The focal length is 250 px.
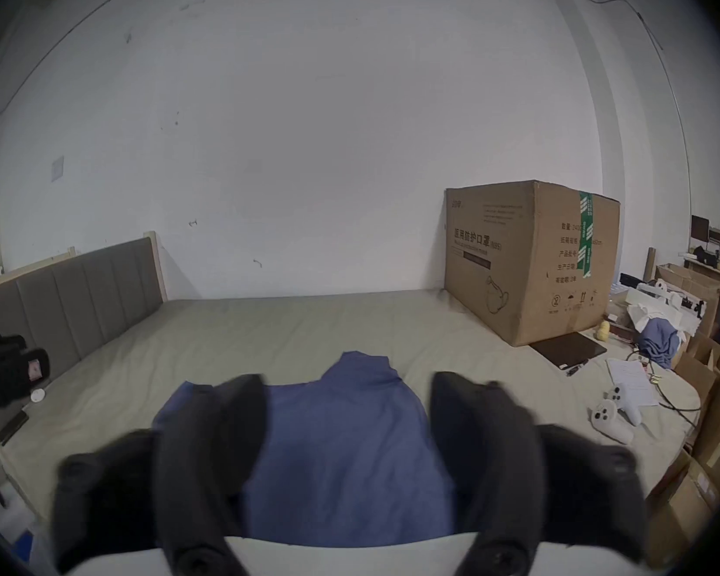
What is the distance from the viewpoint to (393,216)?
1109 millimetres

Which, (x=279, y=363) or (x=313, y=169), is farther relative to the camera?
(x=313, y=169)

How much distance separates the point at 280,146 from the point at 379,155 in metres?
0.455

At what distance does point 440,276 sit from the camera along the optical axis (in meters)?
1.224

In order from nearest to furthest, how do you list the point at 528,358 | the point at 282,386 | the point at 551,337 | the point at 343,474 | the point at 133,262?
the point at 343,474 → the point at 282,386 → the point at 528,358 → the point at 551,337 → the point at 133,262

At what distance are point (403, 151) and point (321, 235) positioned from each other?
548 millimetres

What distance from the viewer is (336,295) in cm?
114.2

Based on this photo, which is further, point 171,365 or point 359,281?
point 359,281

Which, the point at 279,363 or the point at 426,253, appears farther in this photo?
the point at 426,253

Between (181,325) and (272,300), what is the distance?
1.384 ft

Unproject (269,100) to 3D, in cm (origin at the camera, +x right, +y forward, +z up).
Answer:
(-40.8, 86.9, 85.5)

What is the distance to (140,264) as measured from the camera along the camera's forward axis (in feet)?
2.834

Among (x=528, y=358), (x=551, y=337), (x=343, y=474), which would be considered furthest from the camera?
(x=551, y=337)

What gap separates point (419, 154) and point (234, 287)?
110.6 centimetres

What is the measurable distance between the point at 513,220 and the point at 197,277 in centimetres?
138.7

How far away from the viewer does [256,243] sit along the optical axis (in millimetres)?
1080

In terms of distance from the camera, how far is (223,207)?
1009mm

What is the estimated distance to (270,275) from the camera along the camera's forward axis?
113.5 cm

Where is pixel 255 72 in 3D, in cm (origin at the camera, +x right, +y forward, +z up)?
(-48.4, 80.3, 102.0)

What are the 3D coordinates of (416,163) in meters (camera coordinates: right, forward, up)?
(0.268, 1.035, 0.568)

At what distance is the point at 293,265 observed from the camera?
44.58 inches

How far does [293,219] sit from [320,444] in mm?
931

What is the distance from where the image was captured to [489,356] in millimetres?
632
